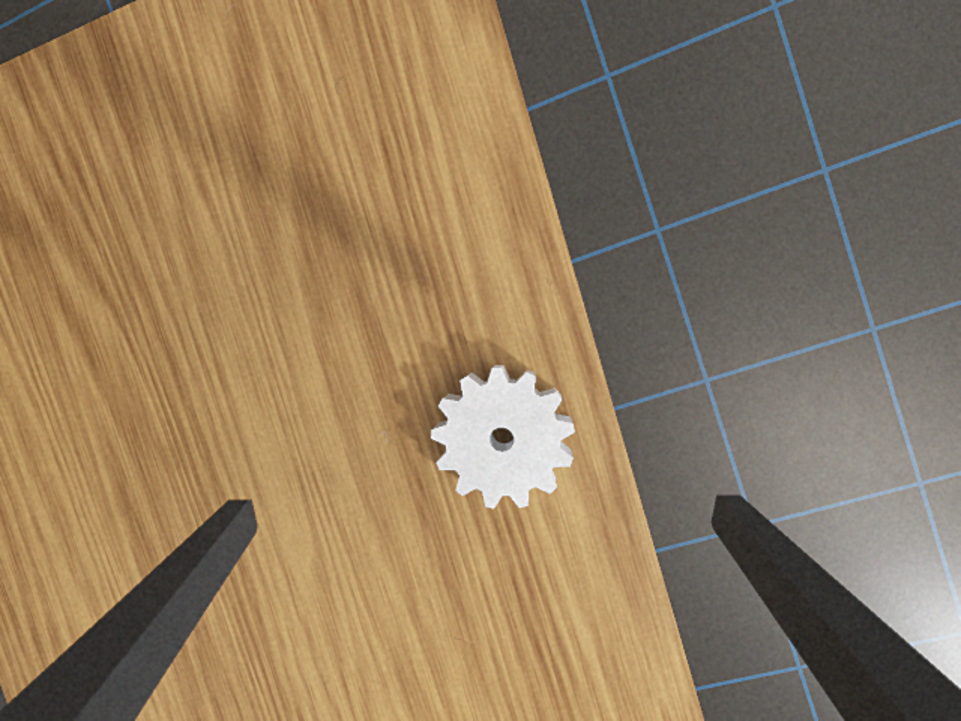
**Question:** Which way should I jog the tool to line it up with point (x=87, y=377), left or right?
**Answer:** left

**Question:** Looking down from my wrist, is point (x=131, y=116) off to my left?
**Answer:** yep

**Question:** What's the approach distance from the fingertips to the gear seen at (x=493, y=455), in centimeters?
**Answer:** approximately 4.7 cm

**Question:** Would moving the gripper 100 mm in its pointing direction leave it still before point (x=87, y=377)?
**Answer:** nope

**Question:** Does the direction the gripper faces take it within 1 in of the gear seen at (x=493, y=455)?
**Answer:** yep

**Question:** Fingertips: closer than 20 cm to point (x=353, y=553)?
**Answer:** yep

